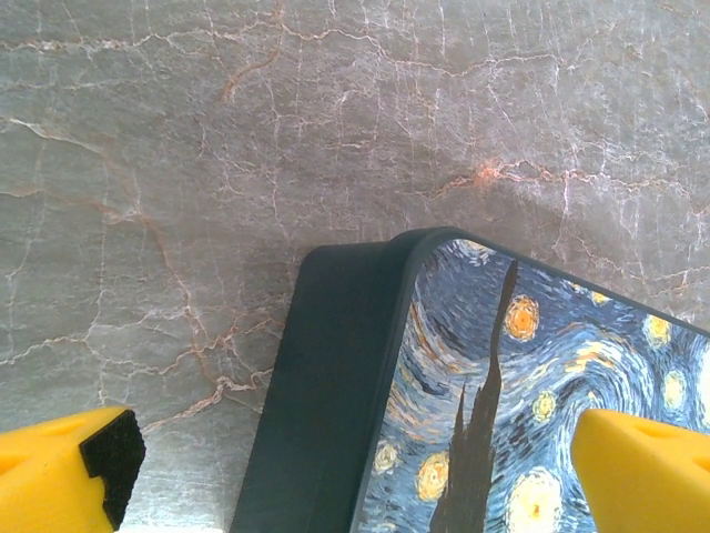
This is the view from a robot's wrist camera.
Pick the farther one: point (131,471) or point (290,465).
Point (290,465)

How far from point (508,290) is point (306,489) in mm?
Around 75 mm

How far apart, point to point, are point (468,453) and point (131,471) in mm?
Around 79 mm

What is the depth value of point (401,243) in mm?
Around 109 mm

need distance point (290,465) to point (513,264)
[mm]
Around 85 mm

